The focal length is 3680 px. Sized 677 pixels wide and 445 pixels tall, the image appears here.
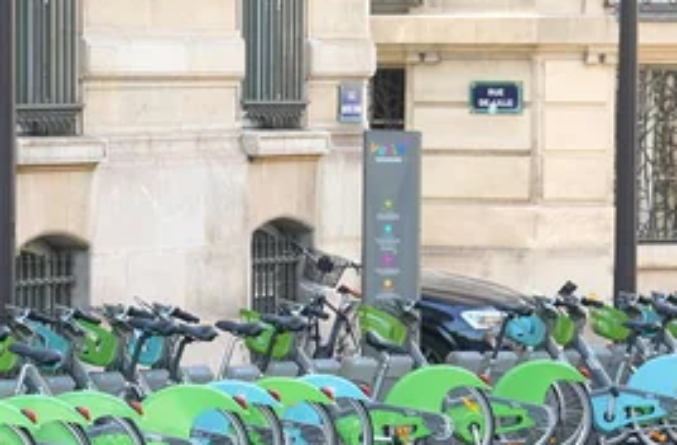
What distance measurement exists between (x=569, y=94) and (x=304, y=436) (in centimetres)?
1813

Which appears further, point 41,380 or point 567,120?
point 567,120

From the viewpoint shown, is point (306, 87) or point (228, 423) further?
point (306, 87)

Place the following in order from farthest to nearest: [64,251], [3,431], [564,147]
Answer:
1. [564,147]
2. [64,251]
3. [3,431]

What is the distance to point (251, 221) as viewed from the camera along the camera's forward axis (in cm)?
2834

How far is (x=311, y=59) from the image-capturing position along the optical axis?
29556 mm

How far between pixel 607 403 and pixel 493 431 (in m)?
1.72

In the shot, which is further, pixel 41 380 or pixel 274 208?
pixel 274 208

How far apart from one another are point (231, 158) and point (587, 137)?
8.60 m

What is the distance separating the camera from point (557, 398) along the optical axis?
66.8 ft

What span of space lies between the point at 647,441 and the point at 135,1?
6.75m

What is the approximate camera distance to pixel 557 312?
21.2m

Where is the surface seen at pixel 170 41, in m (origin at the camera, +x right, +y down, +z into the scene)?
(-1.24, -1.33, 27.11)

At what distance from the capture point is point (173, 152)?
27185 millimetres

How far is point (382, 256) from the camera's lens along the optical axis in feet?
92.5

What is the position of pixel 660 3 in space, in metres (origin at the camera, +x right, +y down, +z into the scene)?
(3.20, -2.17, 36.71)

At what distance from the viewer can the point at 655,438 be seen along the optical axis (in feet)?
70.8

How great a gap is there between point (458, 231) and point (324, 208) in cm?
672

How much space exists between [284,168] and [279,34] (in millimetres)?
1130

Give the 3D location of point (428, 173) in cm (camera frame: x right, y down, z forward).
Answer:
(88, -48, 3630)

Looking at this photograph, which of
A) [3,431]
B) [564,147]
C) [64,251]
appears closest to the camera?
[3,431]

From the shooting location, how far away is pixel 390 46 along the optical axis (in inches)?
1421

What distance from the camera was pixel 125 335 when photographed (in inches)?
723
